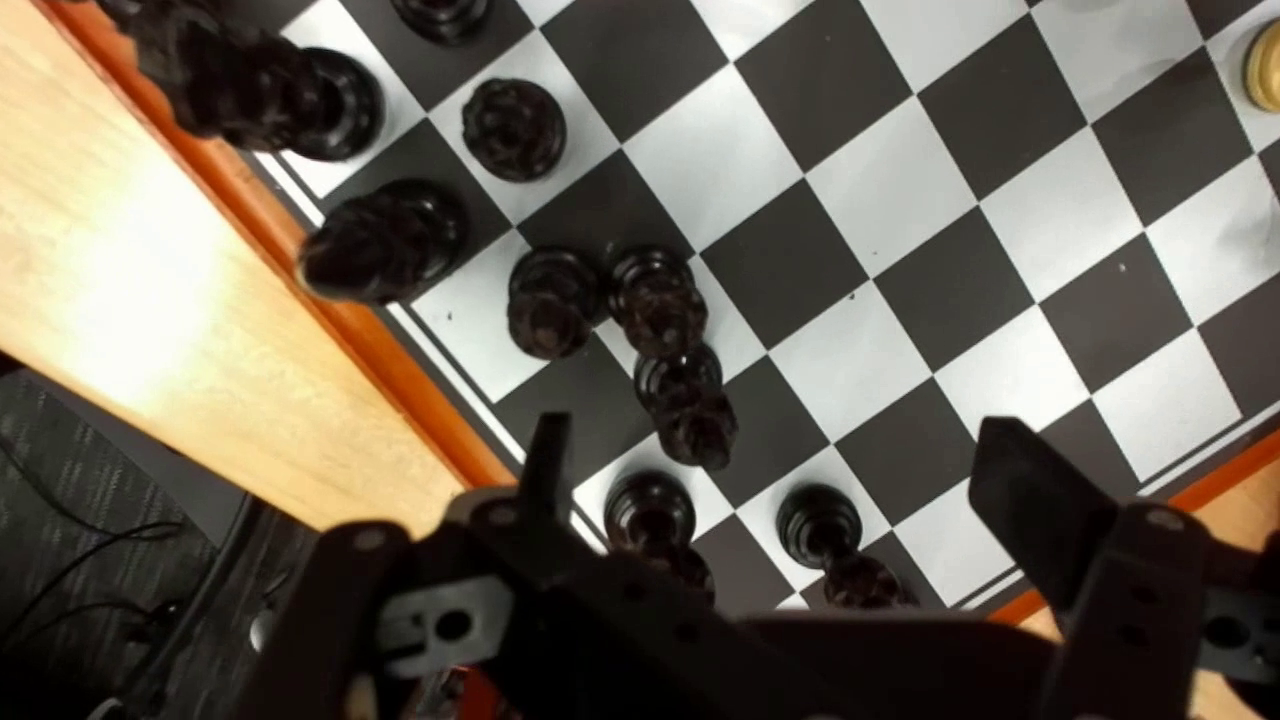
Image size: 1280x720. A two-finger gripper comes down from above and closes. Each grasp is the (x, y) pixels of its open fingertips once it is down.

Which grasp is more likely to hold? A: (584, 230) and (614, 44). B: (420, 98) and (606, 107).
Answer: B

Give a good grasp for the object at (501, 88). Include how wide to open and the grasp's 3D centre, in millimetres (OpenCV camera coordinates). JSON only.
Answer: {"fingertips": [[502, 42], [521, 214]], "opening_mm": 41, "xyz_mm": [-32, -58, 184]}

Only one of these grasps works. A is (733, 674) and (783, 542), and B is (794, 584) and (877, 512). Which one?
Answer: B

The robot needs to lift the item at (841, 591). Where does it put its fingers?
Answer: [[747, 583], [921, 509]]

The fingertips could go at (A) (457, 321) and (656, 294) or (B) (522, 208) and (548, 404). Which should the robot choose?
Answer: B

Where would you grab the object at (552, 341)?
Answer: [[544, 206], [570, 402]]

